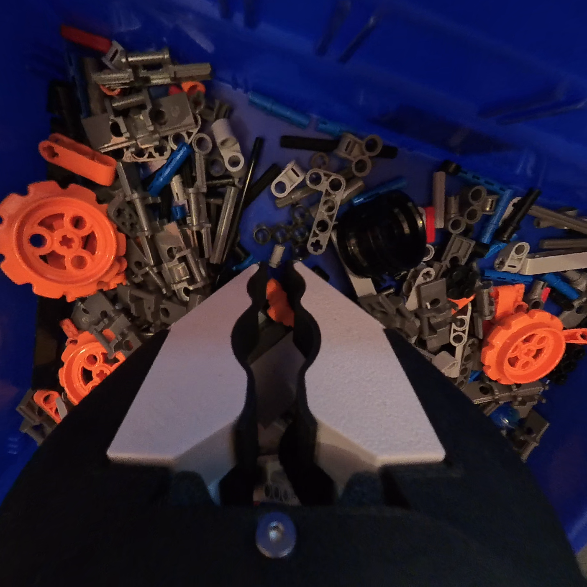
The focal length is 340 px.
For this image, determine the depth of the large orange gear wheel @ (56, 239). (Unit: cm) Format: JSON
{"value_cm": 11.1}
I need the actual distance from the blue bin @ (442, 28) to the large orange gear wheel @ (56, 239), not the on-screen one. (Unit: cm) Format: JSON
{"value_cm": 12.2}
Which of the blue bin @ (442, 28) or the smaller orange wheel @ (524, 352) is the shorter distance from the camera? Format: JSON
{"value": "blue bin"}
